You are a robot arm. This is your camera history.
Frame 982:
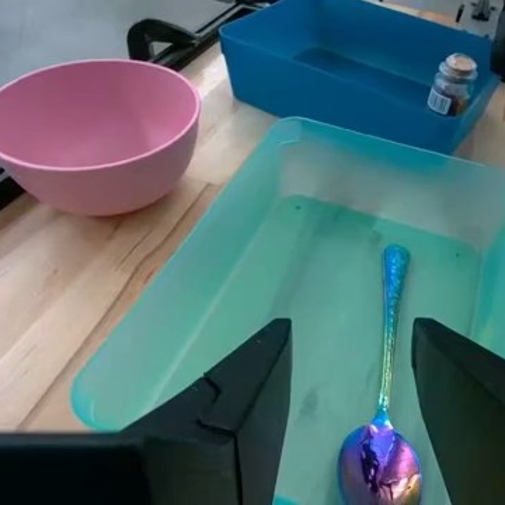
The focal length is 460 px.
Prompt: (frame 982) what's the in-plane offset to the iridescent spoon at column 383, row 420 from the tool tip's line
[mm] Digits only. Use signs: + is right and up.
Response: 29, -118

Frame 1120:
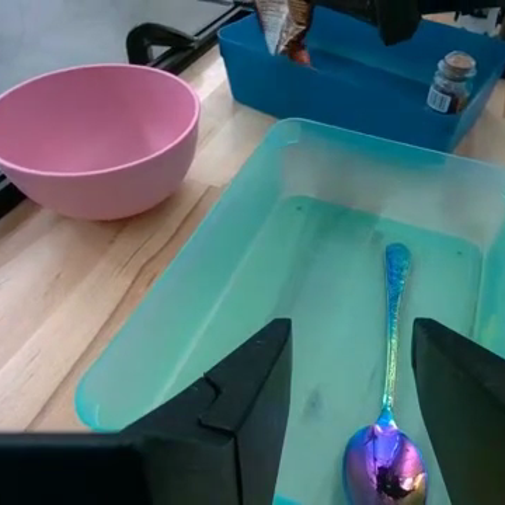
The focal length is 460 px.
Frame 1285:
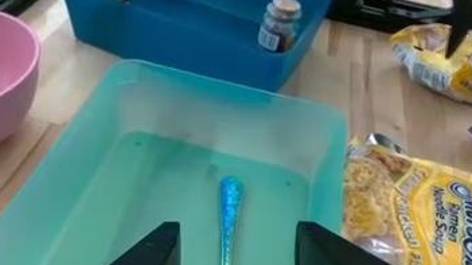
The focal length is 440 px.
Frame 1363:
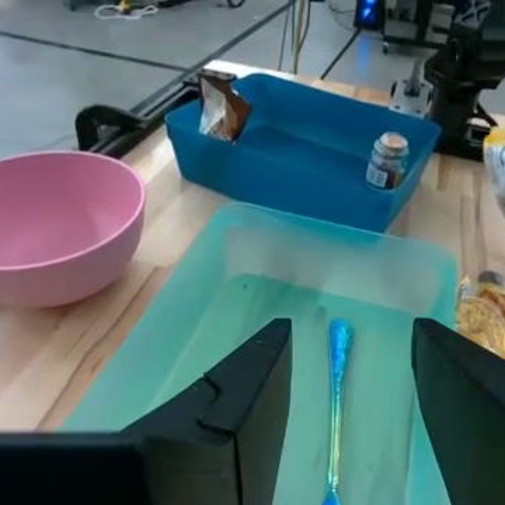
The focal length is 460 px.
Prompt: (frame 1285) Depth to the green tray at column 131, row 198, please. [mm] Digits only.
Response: 337

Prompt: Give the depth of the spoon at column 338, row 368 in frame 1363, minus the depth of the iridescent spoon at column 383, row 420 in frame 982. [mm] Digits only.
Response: 71

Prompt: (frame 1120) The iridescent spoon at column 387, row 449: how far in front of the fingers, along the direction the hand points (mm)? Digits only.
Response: 84

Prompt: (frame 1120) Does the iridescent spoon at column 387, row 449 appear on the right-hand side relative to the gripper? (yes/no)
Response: yes

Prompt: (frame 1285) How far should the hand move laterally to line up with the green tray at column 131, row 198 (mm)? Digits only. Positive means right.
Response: -65

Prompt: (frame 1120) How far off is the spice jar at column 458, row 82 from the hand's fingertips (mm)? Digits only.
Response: 412

